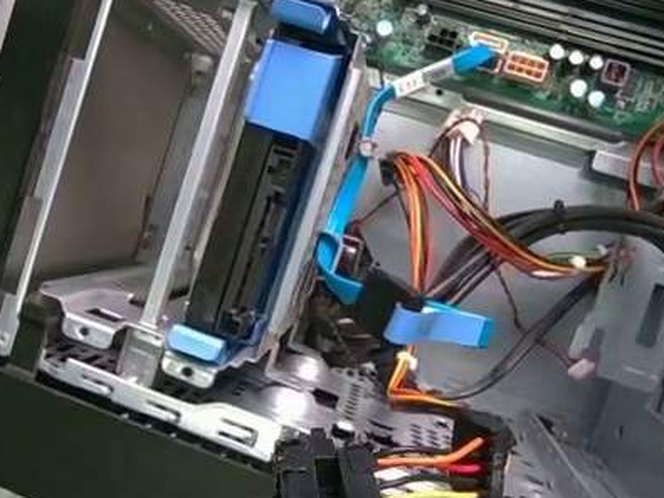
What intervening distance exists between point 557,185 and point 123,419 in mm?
243

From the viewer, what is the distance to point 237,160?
20.7 centimetres

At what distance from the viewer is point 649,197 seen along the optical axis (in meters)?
0.331

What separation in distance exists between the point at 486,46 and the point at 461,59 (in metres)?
0.015

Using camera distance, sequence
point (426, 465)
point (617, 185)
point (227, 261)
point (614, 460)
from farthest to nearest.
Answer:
point (617, 185)
point (614, 460)
point (227, 261)
point (426, 465)

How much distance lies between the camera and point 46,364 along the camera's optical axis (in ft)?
0.658

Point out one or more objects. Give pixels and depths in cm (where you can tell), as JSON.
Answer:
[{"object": "disk", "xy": [269, 212], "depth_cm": 20.7}, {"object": "flat blue data cable", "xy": [407, 313]}]

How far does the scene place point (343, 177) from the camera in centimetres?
27.9

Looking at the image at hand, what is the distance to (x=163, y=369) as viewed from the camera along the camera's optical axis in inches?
8.14

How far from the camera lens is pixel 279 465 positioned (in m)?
0.152

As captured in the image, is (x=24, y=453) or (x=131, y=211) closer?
(x=24, y=453)

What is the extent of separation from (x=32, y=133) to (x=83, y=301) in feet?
0.203

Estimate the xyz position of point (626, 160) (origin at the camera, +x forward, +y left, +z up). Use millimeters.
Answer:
(332, -142, 43)

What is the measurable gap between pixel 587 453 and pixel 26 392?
0.844 ft

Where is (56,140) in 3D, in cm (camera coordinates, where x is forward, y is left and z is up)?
(19.6, 8.5, 3.3)

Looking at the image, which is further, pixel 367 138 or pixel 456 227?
pixel 456 227

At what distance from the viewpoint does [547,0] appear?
0.323m

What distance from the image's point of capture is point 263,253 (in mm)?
209
